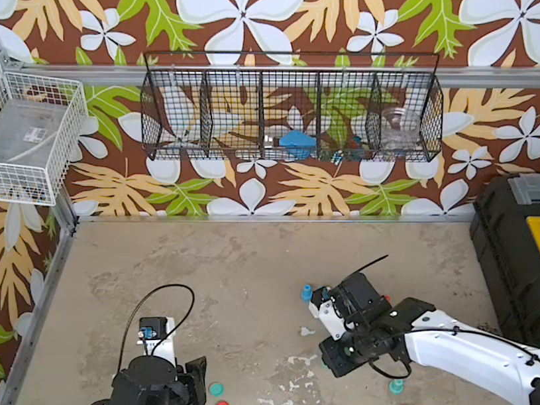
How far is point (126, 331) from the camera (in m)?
0.54
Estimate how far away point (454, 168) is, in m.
1.15
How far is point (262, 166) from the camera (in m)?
1.15
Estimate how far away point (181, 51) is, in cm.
92.8
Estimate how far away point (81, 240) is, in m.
1.21
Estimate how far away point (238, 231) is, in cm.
121.2
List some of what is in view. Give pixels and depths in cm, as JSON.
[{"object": "blue object in basket", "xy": [298, 142], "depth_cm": 96.5}, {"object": "black wire basket back", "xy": [300, 107], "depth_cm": 100.5}]
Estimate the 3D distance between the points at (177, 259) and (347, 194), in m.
0.45
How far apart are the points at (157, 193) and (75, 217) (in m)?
0.23
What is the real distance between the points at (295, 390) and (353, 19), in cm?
70.0
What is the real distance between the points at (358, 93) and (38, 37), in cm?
61.5
